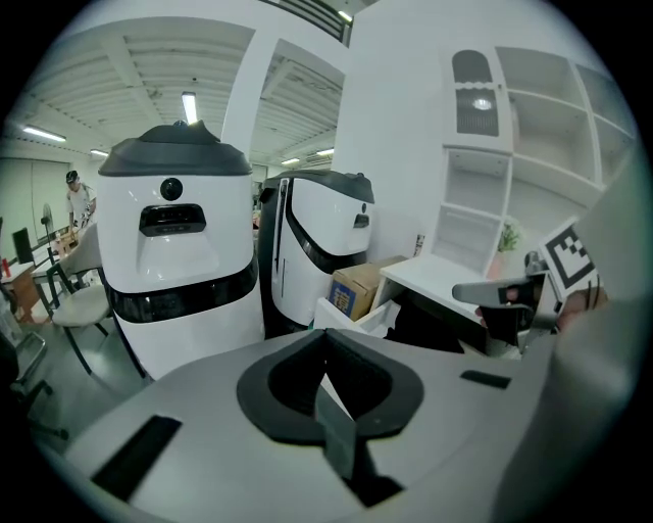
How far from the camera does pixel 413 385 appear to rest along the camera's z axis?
4.7 centimetres

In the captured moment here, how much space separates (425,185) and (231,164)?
974 millimetres

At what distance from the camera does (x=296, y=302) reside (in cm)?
80.9

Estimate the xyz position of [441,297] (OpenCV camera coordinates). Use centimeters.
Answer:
(26.9, 9.2, 30.3)

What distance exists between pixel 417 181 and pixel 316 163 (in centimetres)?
394.9

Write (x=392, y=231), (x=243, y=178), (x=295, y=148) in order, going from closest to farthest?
(x=243, y=178) < (x=392, y=231) < (x=295, y=148)

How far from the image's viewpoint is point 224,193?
360mm

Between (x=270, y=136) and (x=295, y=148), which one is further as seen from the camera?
(x=295, y=148)

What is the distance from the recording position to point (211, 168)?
0.31 metres

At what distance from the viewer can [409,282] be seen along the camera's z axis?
0.36 metres

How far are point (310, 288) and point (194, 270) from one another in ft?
1.71

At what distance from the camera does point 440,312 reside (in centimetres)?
35.7

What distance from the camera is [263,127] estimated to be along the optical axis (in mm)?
2672

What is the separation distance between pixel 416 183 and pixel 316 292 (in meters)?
0.88

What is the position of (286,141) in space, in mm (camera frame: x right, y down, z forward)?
(-1050, -3123, 3468)

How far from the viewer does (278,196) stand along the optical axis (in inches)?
31.02

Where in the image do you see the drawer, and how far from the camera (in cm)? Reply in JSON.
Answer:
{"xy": [335, 315], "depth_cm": 24.5}

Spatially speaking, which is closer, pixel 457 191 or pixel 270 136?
pixel 457 191
